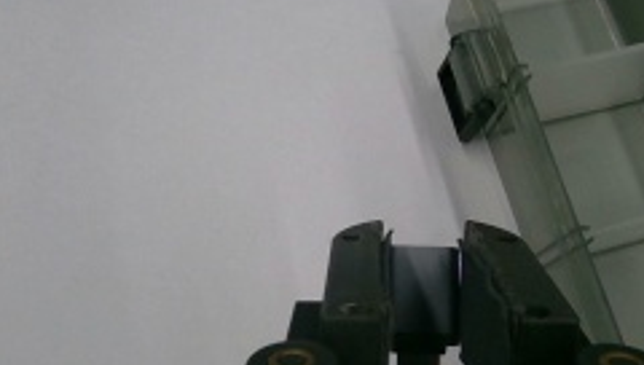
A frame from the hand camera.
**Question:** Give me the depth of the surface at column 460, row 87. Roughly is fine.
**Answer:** Maybe 0.18 m.

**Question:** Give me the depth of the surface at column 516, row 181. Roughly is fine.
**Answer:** Maybe 0.18 m.

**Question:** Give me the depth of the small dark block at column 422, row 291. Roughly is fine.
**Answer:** Maybe 0.09 m.

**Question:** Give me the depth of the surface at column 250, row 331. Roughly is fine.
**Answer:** Maybe 0.18 m.

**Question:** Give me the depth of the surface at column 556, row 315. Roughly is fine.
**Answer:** Maybe 0.07 m.

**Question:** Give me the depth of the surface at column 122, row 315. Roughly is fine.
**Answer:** Maybe 0.18 m.

